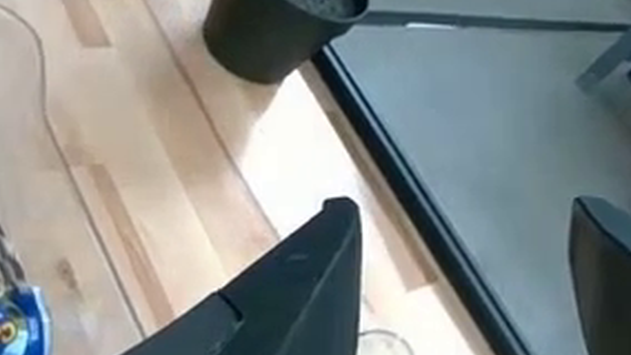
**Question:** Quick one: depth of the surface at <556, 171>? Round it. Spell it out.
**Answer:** two hundred fifty-one centimetres

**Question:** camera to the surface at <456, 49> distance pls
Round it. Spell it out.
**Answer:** two hundred sixty-five centimetres

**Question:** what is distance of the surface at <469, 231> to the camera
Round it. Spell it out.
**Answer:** two hundred five centimetres

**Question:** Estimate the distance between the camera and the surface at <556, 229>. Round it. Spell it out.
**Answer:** two hundred thirty centimetres

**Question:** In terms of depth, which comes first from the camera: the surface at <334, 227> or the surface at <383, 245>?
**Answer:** the surface at <334, 227>

